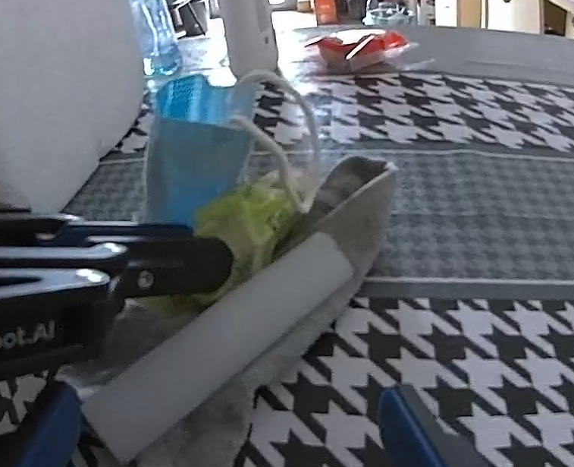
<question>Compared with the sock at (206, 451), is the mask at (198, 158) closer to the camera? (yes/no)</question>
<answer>no</answer>
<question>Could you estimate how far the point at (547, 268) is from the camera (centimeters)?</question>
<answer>~18.4 cm</answer>
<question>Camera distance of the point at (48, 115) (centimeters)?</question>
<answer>~23.2 cm</answer>
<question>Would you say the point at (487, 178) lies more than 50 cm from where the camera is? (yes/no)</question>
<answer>no</answer>
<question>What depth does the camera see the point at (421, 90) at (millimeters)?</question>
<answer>~335 mm</answer>
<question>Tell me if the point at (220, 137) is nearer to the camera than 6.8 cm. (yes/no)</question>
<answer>no</answer>
